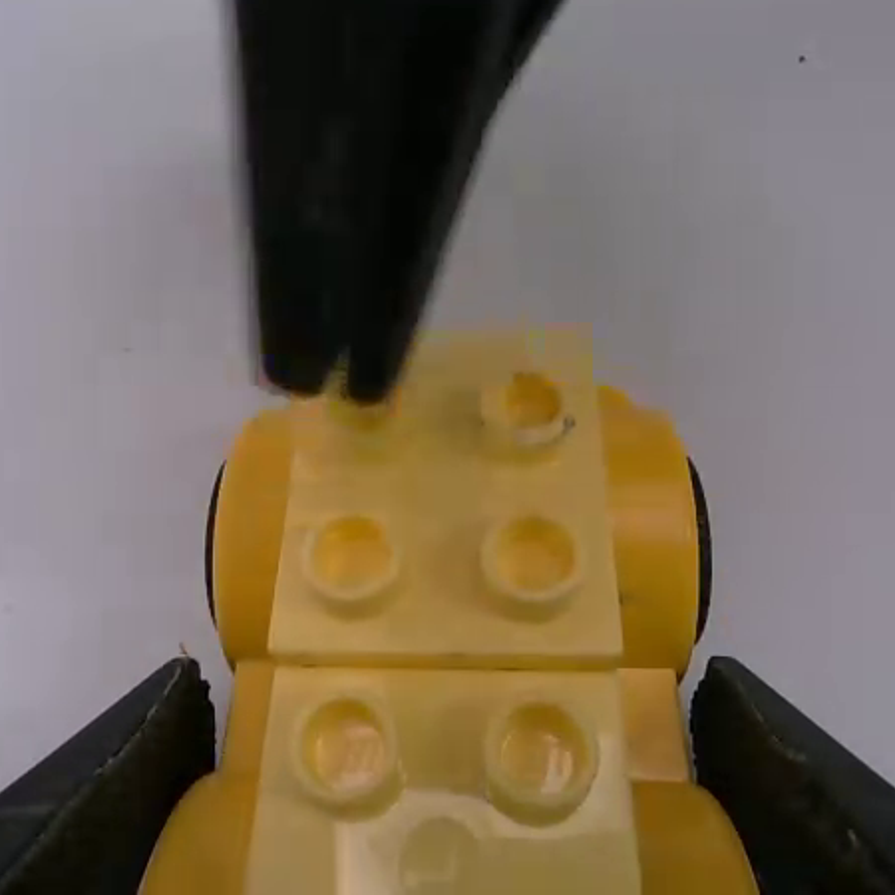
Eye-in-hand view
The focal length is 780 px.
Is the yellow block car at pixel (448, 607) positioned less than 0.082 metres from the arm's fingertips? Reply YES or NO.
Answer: YES
